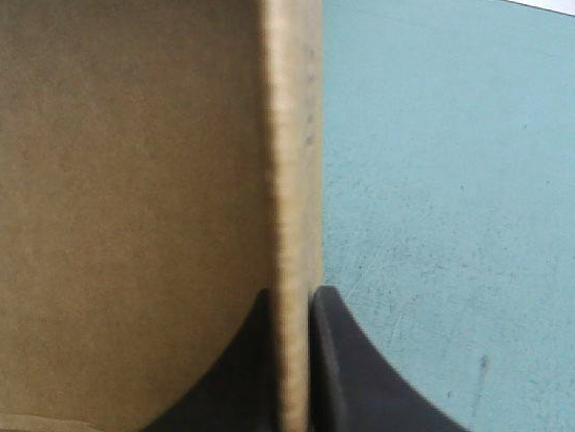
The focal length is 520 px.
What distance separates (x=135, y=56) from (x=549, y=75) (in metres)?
0.463

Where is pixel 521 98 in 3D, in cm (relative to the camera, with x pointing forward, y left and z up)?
(48.3, -21.9, 11.0)

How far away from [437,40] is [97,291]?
0.442 m

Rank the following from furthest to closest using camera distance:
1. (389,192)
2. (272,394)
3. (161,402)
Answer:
(389,192) → (161,402) → (272,394)

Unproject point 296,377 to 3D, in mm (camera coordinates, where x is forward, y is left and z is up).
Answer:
(91, -2, -28)

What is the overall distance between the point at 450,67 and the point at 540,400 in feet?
0.977

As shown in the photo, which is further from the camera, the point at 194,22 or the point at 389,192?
the point at 389,192

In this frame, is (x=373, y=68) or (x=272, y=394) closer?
(x=272, y=394)

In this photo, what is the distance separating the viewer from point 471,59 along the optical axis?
496mm

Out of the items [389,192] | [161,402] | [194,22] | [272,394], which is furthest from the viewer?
[389,192]

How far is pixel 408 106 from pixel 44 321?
0.389 m

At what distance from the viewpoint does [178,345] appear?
16.6cm

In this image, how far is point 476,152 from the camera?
1.529 ft

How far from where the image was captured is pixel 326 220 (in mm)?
445

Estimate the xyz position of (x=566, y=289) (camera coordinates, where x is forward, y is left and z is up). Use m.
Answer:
(0.431, -0.227, -0.060)

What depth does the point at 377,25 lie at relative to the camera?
506mm

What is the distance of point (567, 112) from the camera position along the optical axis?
1.573 ft

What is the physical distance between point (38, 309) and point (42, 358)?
0.057 ft

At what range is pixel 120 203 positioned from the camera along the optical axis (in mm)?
155

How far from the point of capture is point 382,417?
0.235ft

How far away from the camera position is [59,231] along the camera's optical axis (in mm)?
159

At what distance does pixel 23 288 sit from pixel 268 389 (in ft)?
0.381

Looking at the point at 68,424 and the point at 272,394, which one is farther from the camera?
the point at 68,424
